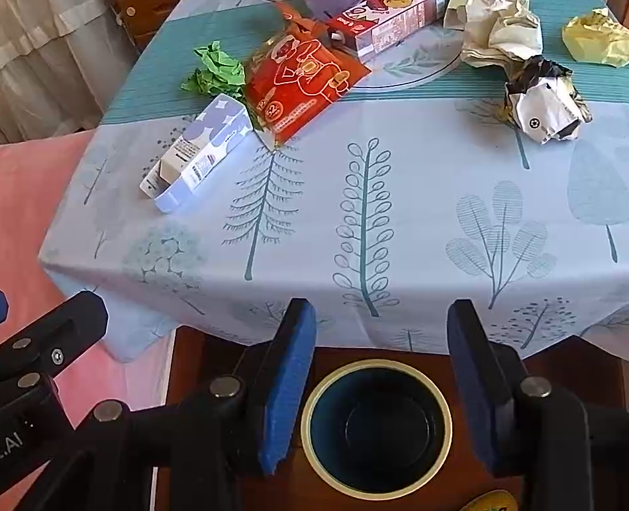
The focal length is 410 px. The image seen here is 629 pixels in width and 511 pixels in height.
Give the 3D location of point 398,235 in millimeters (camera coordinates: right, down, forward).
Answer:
(61, -14, 292)

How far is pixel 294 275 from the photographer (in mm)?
297

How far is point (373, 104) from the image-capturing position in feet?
1.17

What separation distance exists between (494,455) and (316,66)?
1.210ft

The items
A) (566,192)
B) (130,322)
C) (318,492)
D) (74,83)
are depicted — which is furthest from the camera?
(74,83)

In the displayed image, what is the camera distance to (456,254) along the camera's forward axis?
0.27 metres

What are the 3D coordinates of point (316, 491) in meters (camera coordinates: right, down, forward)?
(-0.015, 0.529, 0.808)

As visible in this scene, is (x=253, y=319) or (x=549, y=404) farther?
(x=253, y=319)

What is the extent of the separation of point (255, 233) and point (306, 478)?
2.375 ft

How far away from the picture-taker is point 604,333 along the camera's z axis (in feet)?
1.18

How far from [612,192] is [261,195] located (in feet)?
0.95

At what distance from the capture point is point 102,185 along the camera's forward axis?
397 millimetres

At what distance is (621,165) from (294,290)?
0.29 metres

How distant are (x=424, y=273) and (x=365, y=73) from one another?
0.662ft

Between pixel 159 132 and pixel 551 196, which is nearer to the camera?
pixel 551 196

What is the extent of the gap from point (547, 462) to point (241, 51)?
0.50 meters

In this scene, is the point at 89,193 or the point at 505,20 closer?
the point at 505,20

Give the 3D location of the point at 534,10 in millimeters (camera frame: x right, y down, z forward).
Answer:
(264, -299, 383)

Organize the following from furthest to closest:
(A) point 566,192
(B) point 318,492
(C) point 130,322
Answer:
(B) point 318,492
(C) point 130,322
(A) point 566,192

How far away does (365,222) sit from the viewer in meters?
0.30

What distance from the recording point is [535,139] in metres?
0.28

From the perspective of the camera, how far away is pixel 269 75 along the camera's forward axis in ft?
1.25

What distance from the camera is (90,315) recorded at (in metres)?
0.14
